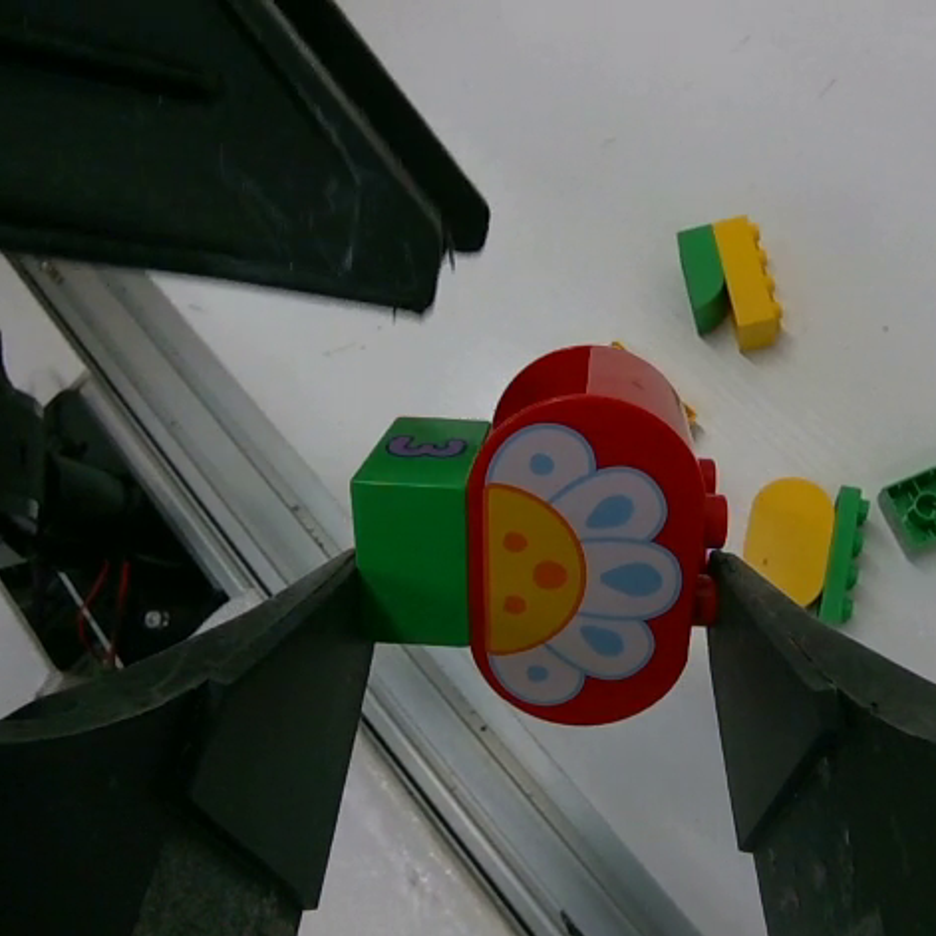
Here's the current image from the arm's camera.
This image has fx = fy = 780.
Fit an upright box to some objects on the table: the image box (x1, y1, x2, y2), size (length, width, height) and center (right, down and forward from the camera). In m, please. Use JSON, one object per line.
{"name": "yellow toy block", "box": [713, 217, 783, 352], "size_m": [0.068, 0.024, 0.032], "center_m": [0.149, -0.096, 0.403]}

